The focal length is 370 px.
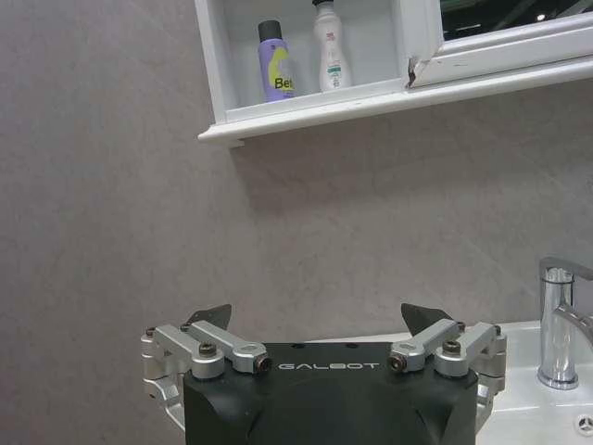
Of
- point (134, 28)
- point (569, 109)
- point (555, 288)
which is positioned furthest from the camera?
point (134, 28)

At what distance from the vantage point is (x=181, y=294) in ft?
2.259

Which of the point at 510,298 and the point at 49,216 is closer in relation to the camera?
the point at 510,298

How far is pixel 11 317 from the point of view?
75.0 cm

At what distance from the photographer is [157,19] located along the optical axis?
62.4 cm

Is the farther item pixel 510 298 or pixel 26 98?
pixel 26 98

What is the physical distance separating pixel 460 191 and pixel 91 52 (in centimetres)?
69.1

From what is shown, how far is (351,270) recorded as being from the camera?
2.082ft

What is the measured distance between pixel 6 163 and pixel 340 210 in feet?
2.153

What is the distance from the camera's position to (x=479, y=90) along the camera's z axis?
0.459 m

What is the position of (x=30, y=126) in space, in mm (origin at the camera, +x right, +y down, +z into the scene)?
(-511, -192, 685)

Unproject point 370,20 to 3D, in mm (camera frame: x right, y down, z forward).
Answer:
(115, -330, 575)

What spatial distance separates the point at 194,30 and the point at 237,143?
20.6cm

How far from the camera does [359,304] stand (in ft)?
2.105

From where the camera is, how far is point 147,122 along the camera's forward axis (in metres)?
0.652

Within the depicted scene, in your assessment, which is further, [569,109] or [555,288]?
[569,109]

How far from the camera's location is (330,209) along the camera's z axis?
2.048 ft

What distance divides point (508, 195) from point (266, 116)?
1.324 ft

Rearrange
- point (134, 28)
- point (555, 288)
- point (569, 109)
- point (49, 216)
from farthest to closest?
point (49, 216) > point (134, 28) > point (569, 109) > point (555, 288)

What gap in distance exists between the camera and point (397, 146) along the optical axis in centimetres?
59.4

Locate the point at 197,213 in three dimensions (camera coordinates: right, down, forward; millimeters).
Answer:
(-183, -25, 661)

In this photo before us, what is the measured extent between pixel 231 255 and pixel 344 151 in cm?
27.3

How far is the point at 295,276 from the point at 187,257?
20.5 cm
